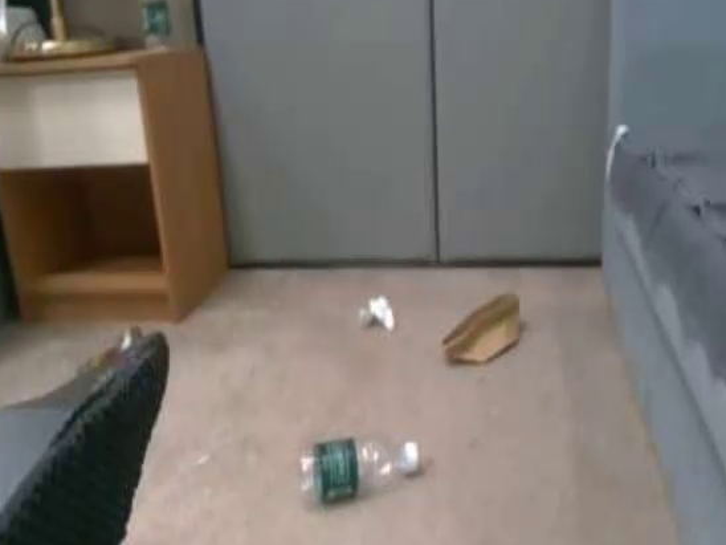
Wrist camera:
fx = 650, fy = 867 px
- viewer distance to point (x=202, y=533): 0.9 m
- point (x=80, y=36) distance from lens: 1.7 m
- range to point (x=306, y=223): 1.8 m
